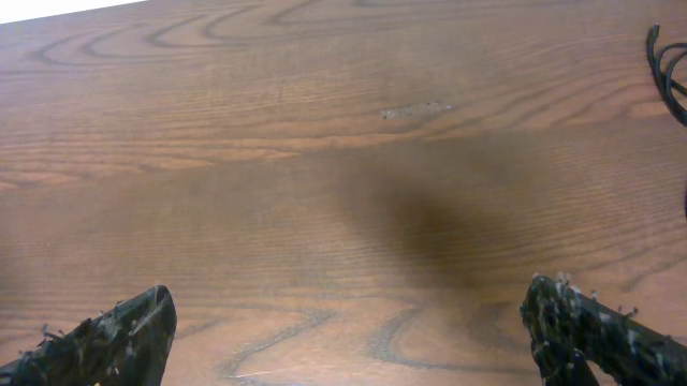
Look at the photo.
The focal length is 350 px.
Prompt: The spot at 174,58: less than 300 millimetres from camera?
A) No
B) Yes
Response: A) No

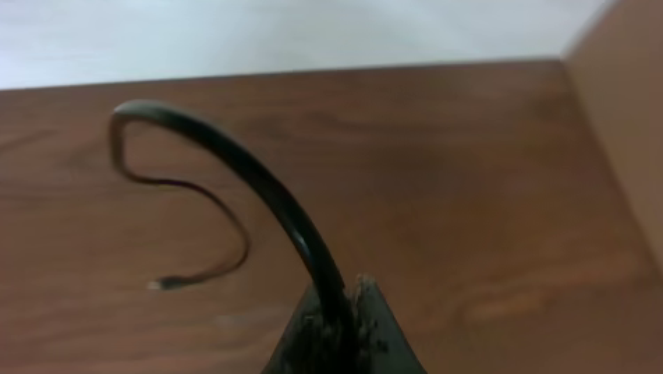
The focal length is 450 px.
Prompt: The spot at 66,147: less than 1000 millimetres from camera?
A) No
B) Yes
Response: B) Yes

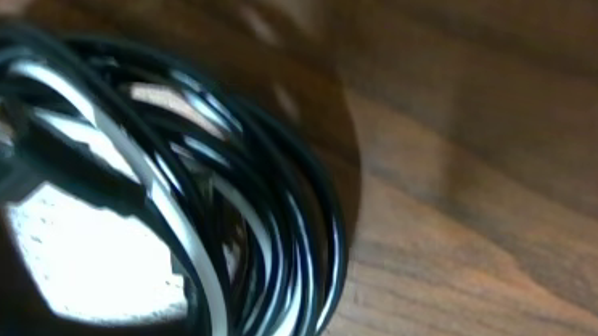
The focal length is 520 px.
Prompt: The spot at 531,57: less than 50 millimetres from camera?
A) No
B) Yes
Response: A) No

